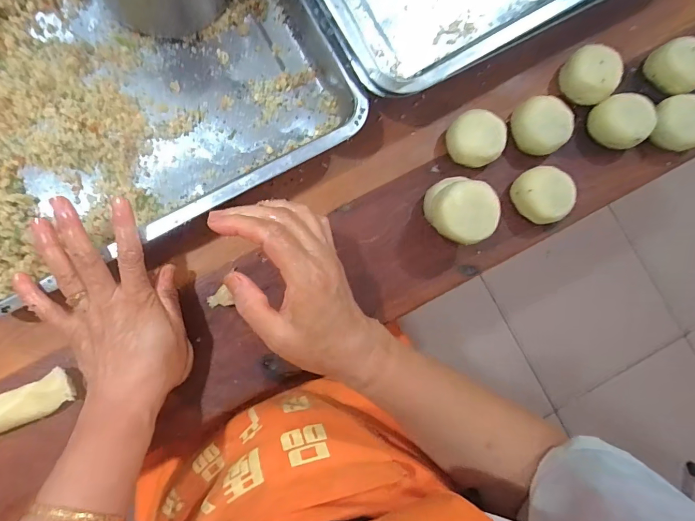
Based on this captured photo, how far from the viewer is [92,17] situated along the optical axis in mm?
377

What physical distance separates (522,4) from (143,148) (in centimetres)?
39.0

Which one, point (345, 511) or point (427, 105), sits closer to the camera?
point (345, 511)

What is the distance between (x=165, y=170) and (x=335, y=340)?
239 millimetres

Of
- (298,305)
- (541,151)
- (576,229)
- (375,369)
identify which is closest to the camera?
(298,305)

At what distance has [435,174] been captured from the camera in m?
0.423

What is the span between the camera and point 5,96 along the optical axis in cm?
35.3

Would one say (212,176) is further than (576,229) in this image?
No

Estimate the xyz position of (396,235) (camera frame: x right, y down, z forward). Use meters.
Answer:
(0.045, -0.024, 0.403)

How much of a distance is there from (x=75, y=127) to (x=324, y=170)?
9.47 inches

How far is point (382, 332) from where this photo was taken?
326mm

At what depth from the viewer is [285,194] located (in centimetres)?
40.2

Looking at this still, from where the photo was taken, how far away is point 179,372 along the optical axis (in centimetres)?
33.0

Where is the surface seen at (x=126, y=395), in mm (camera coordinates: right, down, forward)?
(-166, 101, 294)

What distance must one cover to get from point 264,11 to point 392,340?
338mm

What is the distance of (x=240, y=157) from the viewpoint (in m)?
0.390

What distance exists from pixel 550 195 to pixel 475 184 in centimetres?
8.5

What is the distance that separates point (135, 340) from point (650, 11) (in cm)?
59.3

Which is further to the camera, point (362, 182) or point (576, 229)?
point (576, 229)

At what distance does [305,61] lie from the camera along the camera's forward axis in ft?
1.316

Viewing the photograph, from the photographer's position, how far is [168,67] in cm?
38.7

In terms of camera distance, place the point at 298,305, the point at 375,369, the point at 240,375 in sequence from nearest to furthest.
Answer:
1. the point at 298,305
2. the point at 375,369
3. the point at 240,375

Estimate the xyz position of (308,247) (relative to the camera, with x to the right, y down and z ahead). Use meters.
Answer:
(-0.028, -0.009, 0.281)
